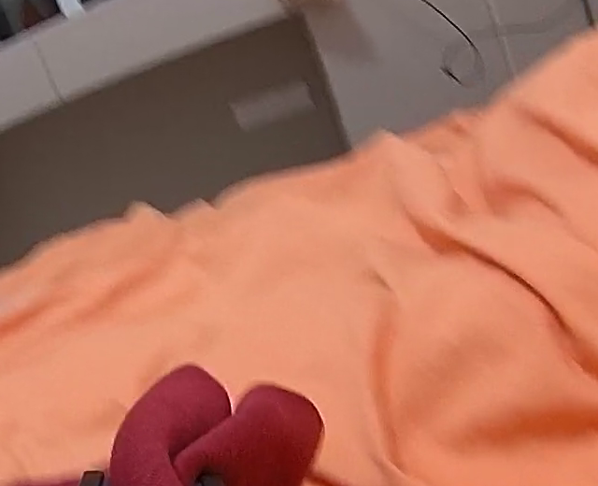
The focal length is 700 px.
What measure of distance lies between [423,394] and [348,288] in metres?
0.13

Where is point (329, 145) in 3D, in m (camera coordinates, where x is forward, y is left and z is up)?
(2.334, -0.108, 0.330)

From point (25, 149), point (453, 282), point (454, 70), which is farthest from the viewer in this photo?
point (25, 149)

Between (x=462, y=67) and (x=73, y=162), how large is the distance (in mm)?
1362

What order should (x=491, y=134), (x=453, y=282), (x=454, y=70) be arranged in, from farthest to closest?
(x=454, y=70)
(x=491, y=134)
(x=453, y=282)

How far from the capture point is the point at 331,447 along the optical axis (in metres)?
0.29

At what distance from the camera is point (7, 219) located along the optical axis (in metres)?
2.36

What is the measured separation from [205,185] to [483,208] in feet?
6.50

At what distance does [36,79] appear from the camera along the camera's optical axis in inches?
67.81

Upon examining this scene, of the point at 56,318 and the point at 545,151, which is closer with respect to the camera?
the point at 545,151

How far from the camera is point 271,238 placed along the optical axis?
1.906 feet

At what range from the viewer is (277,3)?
1.70 m

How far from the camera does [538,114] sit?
0.49 meters

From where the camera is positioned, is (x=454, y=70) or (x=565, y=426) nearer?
(x=565, y=426)

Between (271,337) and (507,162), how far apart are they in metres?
0.22

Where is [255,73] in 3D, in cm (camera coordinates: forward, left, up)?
(227.3, 13.0, 56.8)

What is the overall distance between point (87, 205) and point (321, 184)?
190.1 cm

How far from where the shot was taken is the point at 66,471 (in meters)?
0.35

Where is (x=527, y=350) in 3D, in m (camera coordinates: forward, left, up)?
(0.297, -0.104, -0.045)

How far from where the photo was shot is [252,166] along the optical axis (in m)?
2.35

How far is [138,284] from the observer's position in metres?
0.61

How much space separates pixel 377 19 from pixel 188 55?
0.79m

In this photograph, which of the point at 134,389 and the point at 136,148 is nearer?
the point at 134,389
